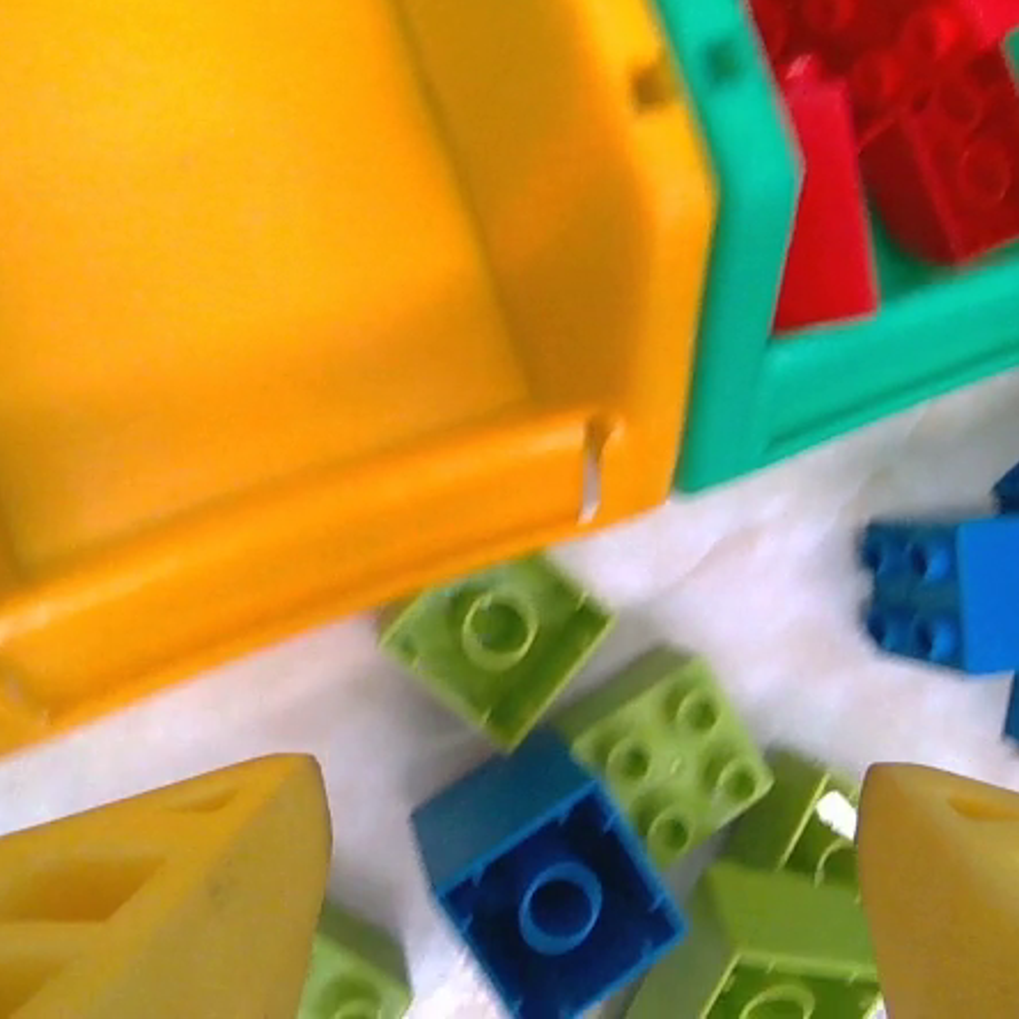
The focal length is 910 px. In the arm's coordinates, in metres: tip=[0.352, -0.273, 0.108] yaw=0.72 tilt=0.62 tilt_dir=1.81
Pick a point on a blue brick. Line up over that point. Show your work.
Blue brick: at (542, 875)
Where the gripper would land: (466, 697)
Error right in the picture ~ 0.009 m
Error up in the picture ~ -0.026 m
Picture right, in the arm's axes = (cos(yaw), sin(yaw)) = (cos(0.72), sin(0.72)) = (0.752, 0.659)
Picture up, in the arm's axes = (-sin(yaw), cos(yaw)) = (-0.659, 0.752)
Move = error right * picture right + error up * picture up = 0.009 * (0.752, 0.659) + (-0.026) * (-0.659, 0.752) = (0.024, -0.014) m
Target = tip + move = (0.352, -0.273) + (0.024, -0.014) = (0.376, -0.287) m
Distance to move = sqrt(0.024**2 + (-0.014)**2) = 0.028 m
Lined up before moving (within 0.02 m)? 0.028 >= 0.02, so no
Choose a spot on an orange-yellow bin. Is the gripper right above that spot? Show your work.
Orange-yellow bin: at (288, 232)
Where the gripper would land: (466, 697)
Error right in the picture ~ -0.034 m
Error up in the picture ~ 0.087 m
Picture right, in the arm's axes = (cos(yaw), sin(yaw)) = (cos(0.72), sin(0.72)) = (0.752, 0.659)
Picture up, in the arm's axes = (-sin(yaw), cos(yaw)) = (-0.659, 0.752)
Move = error right * picture right + error up * picture up = -0.034 * (0.752, 0.659) + 0.087 * (-0.659, 0.752) = (-0.083, 0.043) m
Target = tip + move = (0.352, -0.273) + (-0.083, 0.043) = (0.269, -0.230) m
Distance to move = sqrt((-0.083)**2 + 0.043**2) = 0.093 m
Lined up (within 0.02 m)? 0.093 >= 0.02, so no
